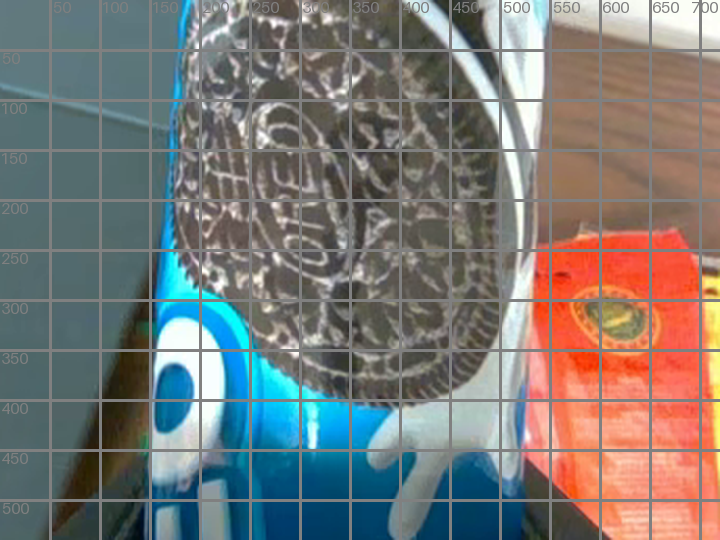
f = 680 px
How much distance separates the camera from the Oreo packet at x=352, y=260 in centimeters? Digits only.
6.7
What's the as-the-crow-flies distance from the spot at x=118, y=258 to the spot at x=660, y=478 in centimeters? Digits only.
19.5
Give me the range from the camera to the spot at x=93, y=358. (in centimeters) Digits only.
23.9
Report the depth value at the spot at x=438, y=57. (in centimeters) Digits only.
7.1
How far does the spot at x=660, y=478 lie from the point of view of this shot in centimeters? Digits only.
21.3
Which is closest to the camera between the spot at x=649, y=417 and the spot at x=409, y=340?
spot at x=409, y=340
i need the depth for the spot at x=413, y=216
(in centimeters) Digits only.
6.8
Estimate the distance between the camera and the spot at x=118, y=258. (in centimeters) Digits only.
24.6
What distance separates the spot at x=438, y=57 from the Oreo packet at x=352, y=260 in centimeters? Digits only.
2.3
